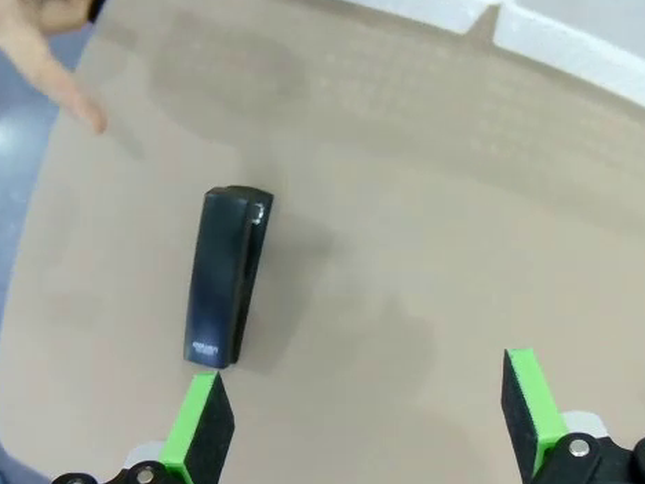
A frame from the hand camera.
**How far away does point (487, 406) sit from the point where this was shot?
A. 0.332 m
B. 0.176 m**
A

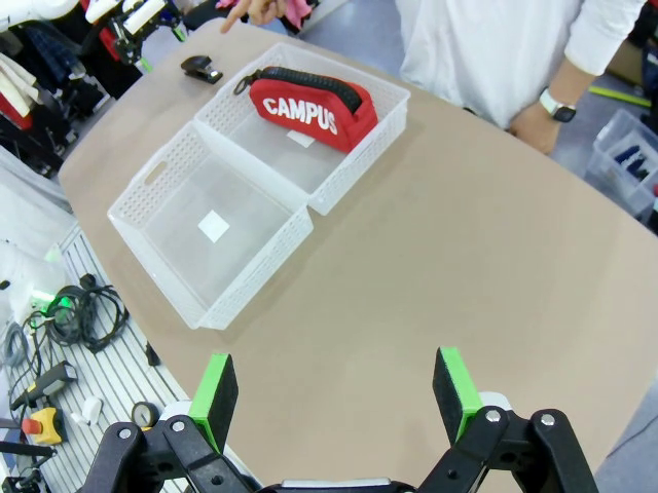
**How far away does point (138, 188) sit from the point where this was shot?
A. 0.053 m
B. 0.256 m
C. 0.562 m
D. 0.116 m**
C

